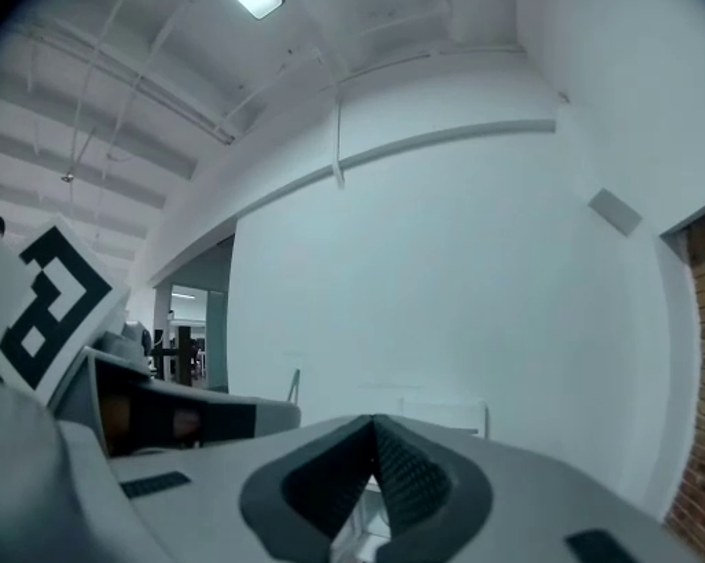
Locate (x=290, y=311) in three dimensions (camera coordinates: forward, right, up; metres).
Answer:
(1.143, -0.347, -0.160)

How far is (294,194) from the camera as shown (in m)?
1.346

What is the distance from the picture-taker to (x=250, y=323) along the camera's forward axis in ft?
4.224

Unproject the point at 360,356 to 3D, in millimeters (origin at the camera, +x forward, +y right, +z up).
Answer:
(898, 34, -338)

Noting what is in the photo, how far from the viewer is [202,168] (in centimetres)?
233.1

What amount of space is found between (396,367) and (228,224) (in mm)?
1742

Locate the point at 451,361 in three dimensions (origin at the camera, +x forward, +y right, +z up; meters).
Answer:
(0.717, 0.386, -0.310)

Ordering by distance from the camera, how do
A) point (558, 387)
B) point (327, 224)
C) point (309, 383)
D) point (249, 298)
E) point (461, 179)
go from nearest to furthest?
1. point (558, 387)
2. point (461, 179)
3. point (309, 383)
4. point (327, 224)
5. point (249, 298)

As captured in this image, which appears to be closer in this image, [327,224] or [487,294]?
[487,294]

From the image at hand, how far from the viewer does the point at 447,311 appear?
771 millimetres

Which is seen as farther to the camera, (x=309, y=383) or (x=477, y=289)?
(x=309, y=383)

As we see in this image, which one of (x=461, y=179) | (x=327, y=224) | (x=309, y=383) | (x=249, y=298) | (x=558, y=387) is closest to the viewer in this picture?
(x=558, y=387)

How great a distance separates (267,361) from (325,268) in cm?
66.1

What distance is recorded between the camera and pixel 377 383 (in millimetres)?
833

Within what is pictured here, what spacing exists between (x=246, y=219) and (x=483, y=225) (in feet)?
5.248

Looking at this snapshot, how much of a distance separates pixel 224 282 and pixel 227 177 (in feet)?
8.103

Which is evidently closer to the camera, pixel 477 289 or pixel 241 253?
pixel 477 289

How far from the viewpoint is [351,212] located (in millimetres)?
1097

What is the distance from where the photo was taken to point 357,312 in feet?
3.122

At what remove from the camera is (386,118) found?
109.4 centimetres

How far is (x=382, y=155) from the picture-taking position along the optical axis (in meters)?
1.095

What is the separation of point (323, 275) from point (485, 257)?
76.8 centimetres

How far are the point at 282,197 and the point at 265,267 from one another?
0.502 metres
